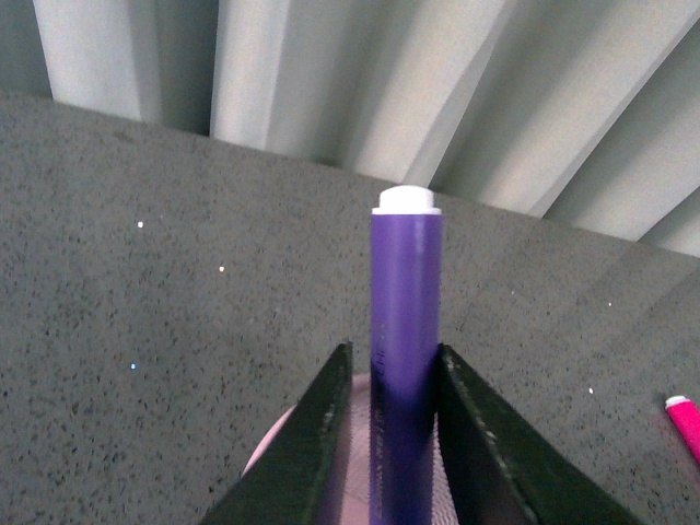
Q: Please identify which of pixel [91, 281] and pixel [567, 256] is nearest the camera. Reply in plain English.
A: Pixel [91, 281] is closer to the camera.
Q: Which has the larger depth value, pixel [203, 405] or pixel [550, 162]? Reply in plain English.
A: That's pixel [550, 162].
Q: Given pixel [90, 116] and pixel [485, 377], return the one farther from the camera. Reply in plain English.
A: Pixel [90, 116] is further away.
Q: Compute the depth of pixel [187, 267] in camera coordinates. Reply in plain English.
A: Looks like 25.9 cm.
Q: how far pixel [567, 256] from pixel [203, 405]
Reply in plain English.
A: Somewhere around 34.9 cm.
